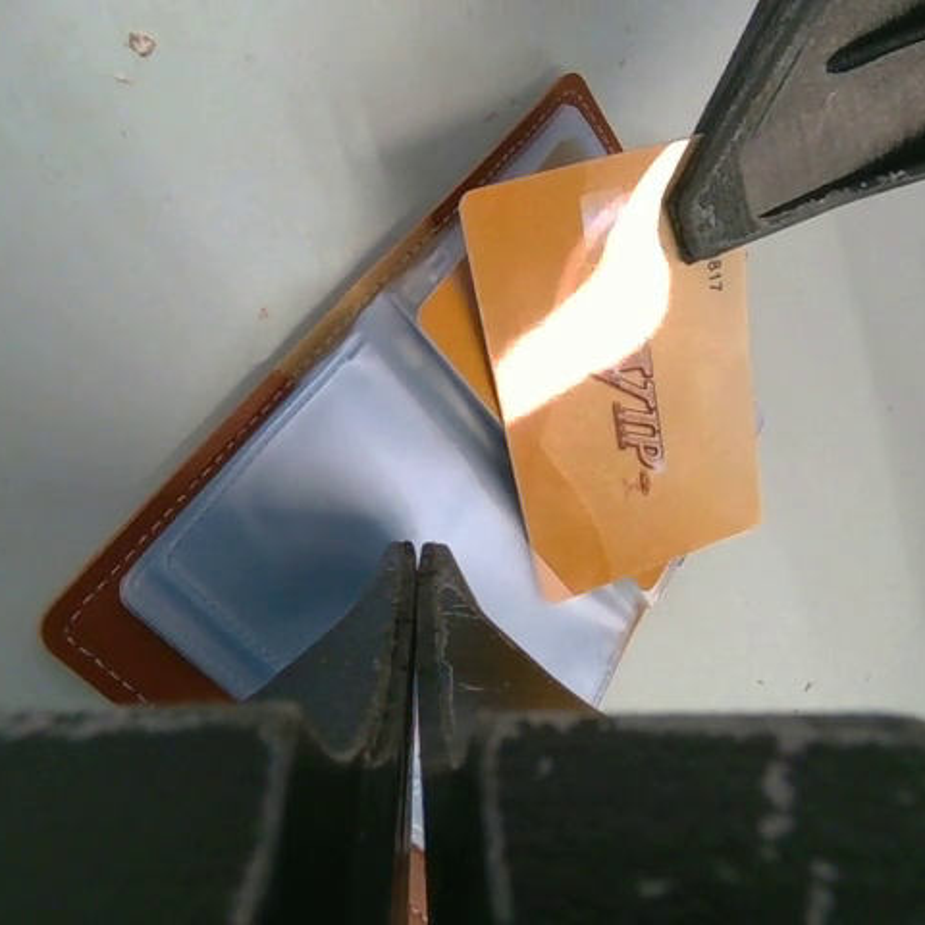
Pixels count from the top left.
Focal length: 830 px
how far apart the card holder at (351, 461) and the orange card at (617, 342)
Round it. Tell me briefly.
Roughly 6cm in a straight line.
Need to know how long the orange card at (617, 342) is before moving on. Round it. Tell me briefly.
That's around 8cm.
